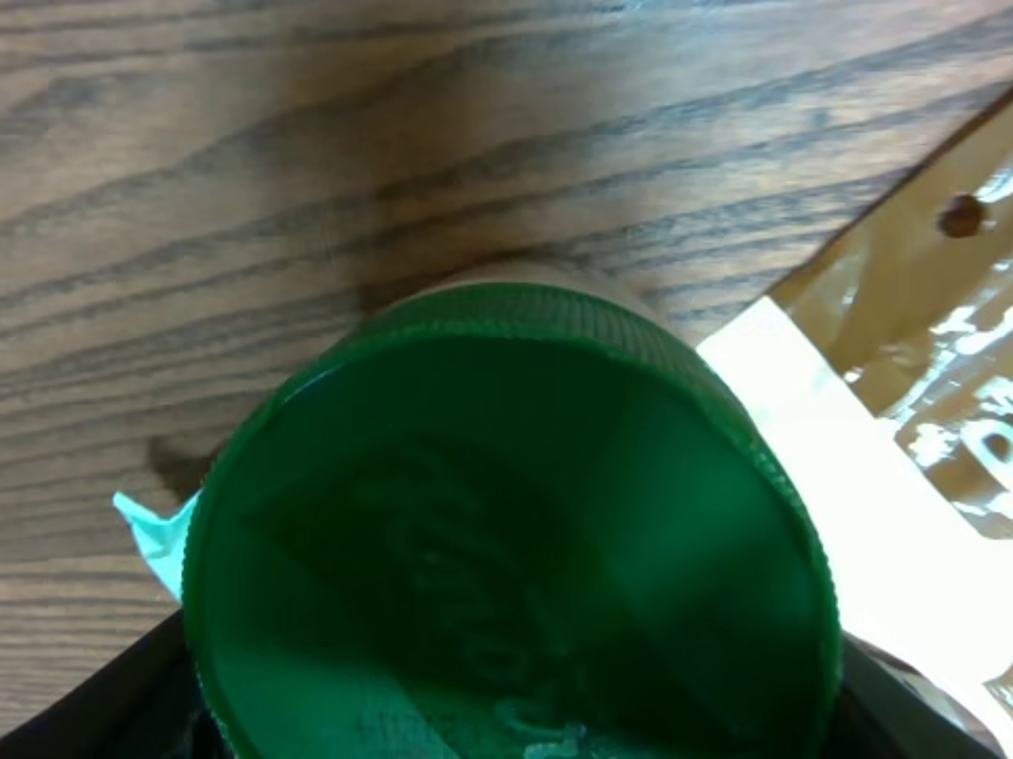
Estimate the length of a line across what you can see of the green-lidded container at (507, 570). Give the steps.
True size ≈ 6.0 cm
Edge pixels: (197, 513), (805, 513)
Size in the image = 805 - 197 = 608 px
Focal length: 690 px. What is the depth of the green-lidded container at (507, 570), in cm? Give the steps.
Depth = focal length · true size / size in the image = 690 · 6.0 / 608 = 6.8 cm
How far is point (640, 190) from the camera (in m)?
0.135
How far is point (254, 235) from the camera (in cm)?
14.4
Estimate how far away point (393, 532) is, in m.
0.070
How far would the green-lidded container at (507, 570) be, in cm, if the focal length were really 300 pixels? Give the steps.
Depth = focal length · true size / size in the image = 300 · 6.0 / 608 = 3.0 cm
